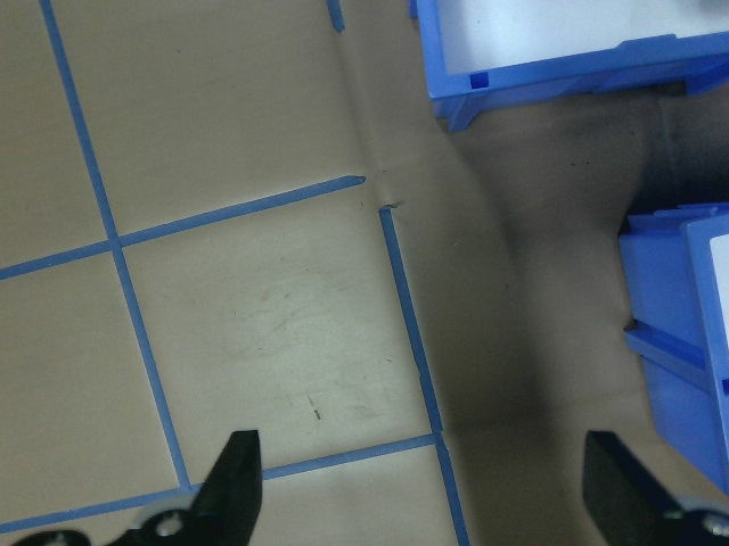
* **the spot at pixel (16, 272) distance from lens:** 19.1 in.
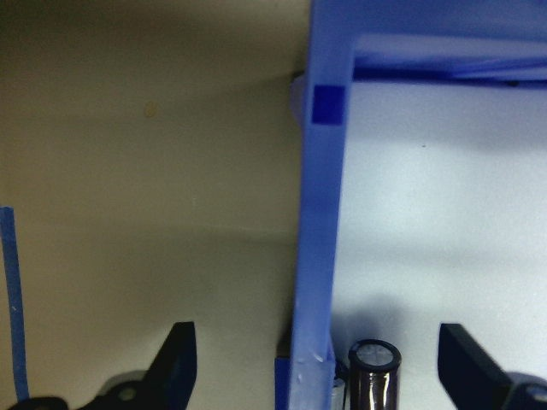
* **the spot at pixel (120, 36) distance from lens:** 8.8 in.
